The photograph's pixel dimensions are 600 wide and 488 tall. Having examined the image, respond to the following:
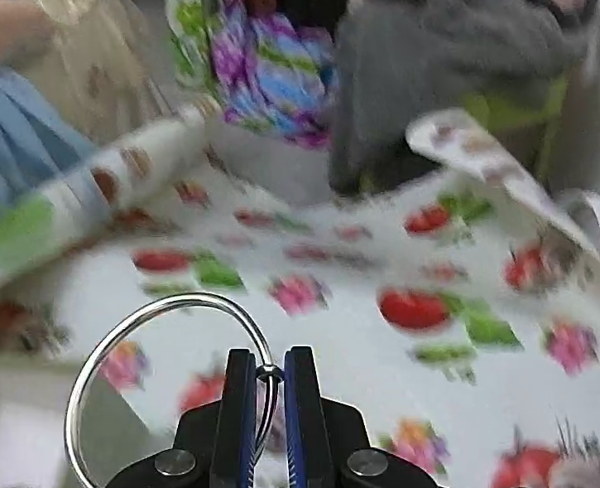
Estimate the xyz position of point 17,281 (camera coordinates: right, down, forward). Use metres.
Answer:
(-0.288, 0.040, 0.464)

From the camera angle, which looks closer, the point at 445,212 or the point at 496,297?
the point at 496,297

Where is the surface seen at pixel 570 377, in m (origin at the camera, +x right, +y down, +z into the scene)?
(0.223, 0.109, 0.365)

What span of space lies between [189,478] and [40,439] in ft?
1.154

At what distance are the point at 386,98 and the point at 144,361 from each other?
1.606 feet

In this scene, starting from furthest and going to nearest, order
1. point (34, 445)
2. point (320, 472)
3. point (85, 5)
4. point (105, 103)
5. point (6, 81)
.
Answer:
point (105, 103) → point (85, 5) → point (6, 81) → point (34, 445) → point (320, 472)

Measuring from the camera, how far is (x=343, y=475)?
79 mm

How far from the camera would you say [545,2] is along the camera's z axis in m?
0.635

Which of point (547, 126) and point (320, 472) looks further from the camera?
point (547, 126)

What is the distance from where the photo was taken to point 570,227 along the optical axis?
0.386 metres

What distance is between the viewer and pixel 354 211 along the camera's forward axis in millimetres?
738

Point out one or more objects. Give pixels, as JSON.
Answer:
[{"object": "large silver ring", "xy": [134, 342]}]

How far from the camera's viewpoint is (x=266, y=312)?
1.398 ft

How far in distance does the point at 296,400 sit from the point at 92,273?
0.418m

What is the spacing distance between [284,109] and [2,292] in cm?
92.1

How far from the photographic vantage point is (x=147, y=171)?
587mm

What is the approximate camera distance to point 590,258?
417 millimetres

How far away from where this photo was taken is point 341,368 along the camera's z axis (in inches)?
15.31
